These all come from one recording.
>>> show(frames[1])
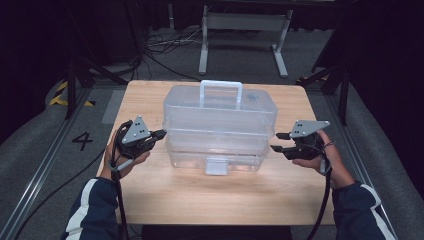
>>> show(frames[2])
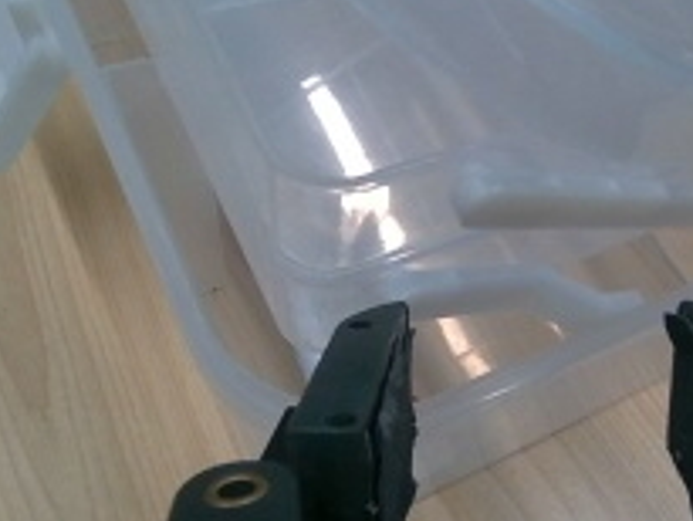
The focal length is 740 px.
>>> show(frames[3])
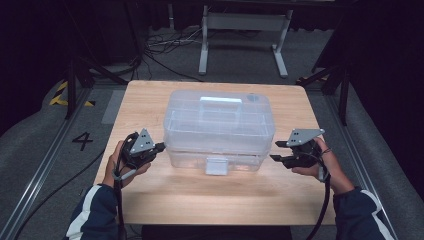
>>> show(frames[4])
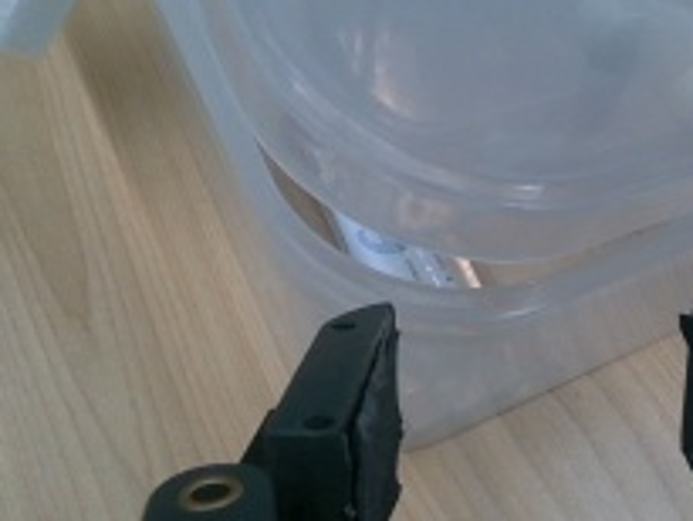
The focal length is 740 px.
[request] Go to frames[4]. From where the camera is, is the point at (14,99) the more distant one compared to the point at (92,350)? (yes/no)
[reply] yes
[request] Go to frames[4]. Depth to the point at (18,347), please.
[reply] 21.6 centimetres
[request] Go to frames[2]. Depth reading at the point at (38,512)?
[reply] 21.8 centimetres
